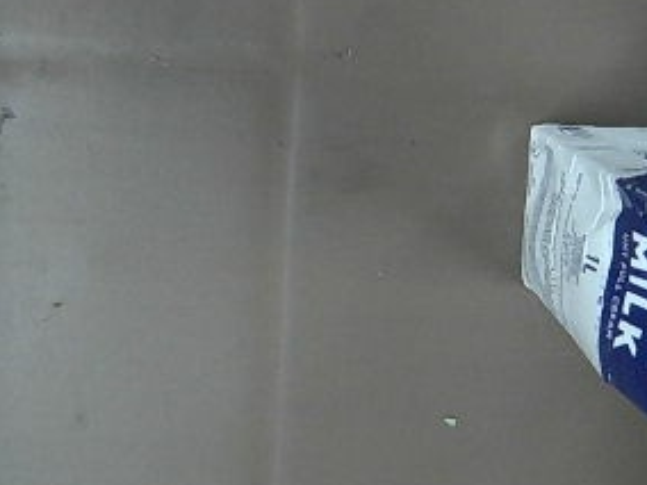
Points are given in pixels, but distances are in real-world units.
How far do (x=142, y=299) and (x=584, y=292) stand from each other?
18.4 centimetres

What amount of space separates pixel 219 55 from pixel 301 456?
177mm

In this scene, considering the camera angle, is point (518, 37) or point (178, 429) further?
point (178, 429)

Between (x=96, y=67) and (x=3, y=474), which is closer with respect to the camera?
(x=96, y=67)

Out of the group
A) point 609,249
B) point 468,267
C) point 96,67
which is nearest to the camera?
point 609,249

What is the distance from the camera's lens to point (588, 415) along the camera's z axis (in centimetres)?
47.3

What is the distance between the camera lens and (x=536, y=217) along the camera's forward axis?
430 mm

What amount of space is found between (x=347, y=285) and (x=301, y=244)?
0.086 feet

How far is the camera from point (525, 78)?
0.436 metres

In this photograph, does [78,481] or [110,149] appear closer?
[110,149]

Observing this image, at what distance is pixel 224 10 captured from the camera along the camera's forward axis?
42.1cm

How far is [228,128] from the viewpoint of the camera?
432 mm

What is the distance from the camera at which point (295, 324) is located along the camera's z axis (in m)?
0.455

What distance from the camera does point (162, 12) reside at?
0.419 m

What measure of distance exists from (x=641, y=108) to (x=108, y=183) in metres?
0.222

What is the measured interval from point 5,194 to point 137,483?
13.9 centimetres

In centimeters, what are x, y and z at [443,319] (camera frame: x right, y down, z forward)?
(5.0, 3.3, 45.8)

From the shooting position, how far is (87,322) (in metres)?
0.448

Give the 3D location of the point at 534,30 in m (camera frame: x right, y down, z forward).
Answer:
(0.085, -0.086, 0.431)

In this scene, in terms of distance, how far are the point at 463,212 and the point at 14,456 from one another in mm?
220

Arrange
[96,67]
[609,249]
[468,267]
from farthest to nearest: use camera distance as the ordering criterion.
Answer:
[468,267] > [96,67] > [609,249]

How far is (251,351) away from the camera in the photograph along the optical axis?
45.6 centimetres

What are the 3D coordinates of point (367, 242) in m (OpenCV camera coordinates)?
(0.018, 0.000, 0.448)
